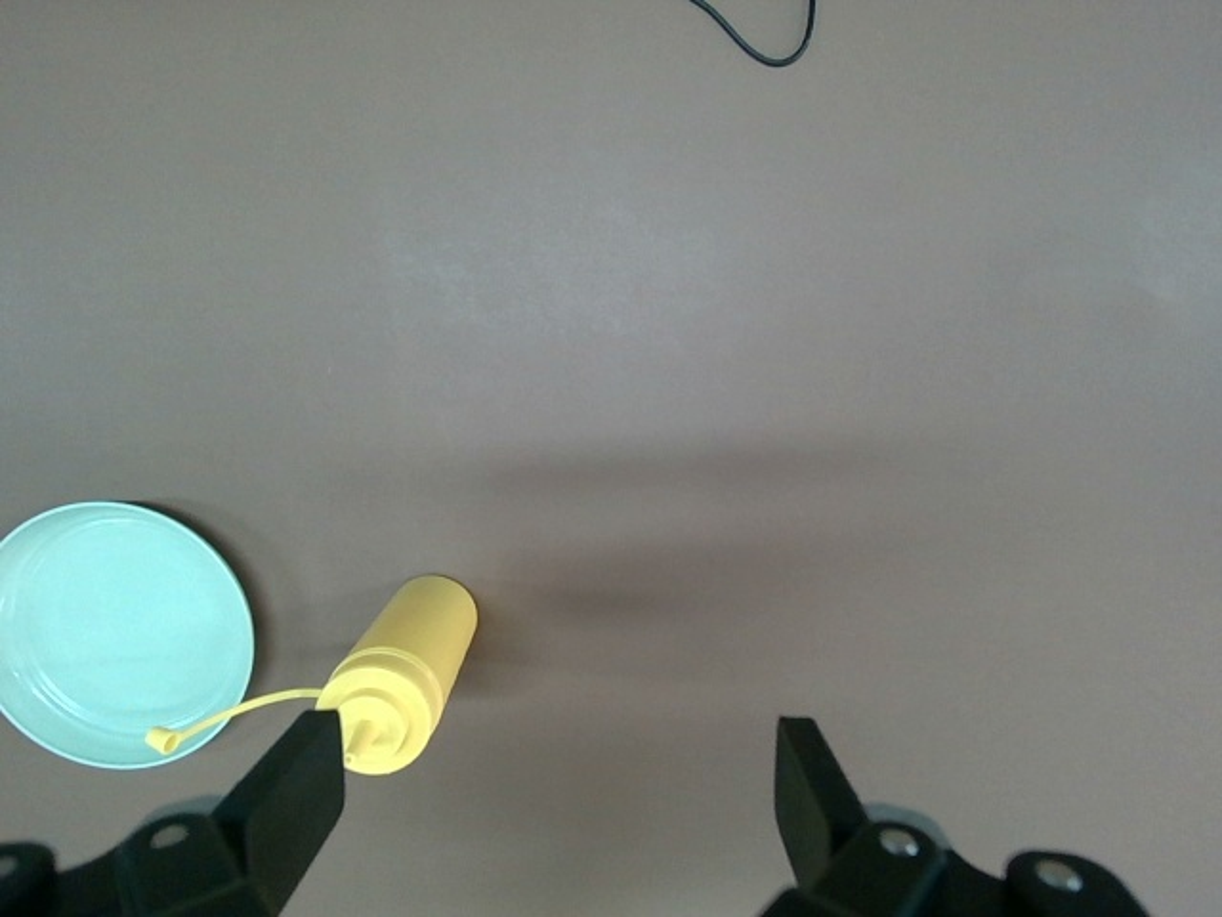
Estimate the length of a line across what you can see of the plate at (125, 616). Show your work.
Actual size ≈ 19.6 cm
Edges: (126, 505), (126, 767)
Size in the image = 767 - 505 = 262 px
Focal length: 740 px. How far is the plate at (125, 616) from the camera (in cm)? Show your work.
Distance from the camera = focal length · actual size / size in the image = 740 · 19.6 / 262 = 55.4 cm
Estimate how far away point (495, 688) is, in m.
0.555
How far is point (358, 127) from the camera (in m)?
0.495
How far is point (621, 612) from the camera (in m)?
0.546
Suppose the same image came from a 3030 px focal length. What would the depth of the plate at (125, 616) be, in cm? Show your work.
Distance from the camera = focal length · actual size / size in the image = 3030 · 19.6 / 262 = 226.7 cm
